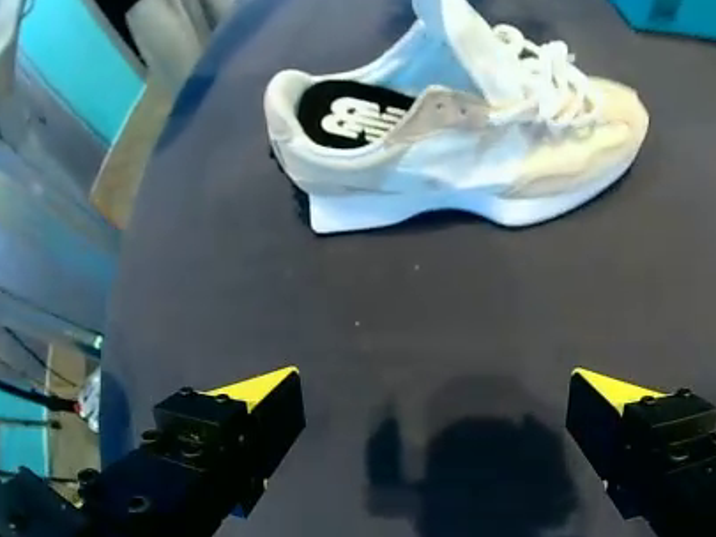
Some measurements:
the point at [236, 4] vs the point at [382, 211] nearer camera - the point at [382, 211]
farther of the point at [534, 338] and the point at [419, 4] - the point at [534, 338]
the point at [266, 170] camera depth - 0.35m
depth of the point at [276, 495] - 0.24m
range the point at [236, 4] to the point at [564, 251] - 0.73m
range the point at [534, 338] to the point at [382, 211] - 0.14m
